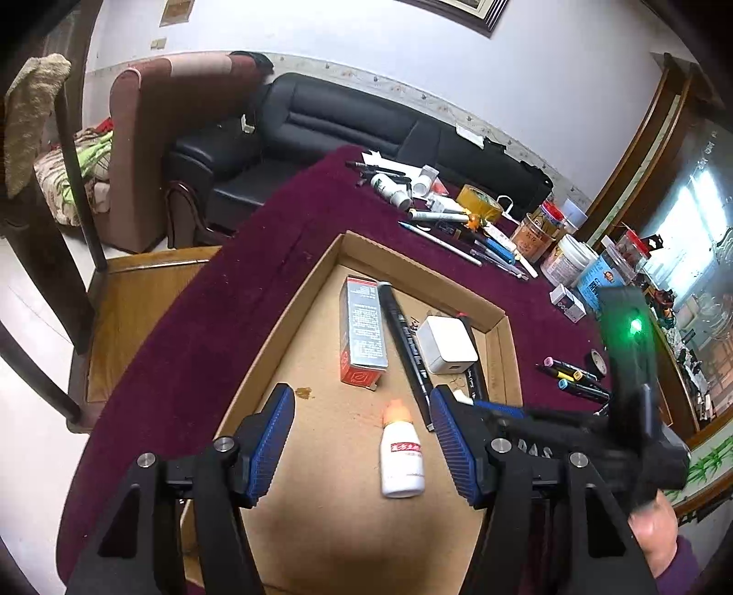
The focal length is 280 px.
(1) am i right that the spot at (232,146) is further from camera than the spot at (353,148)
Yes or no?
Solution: Yes.
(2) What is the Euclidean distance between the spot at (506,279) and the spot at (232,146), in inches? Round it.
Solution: Looks like 47 inches.
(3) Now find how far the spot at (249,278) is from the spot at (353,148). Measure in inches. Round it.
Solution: ~20 inches
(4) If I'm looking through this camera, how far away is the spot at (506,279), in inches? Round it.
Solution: The spot at (506,279) sits about 17 inches away.
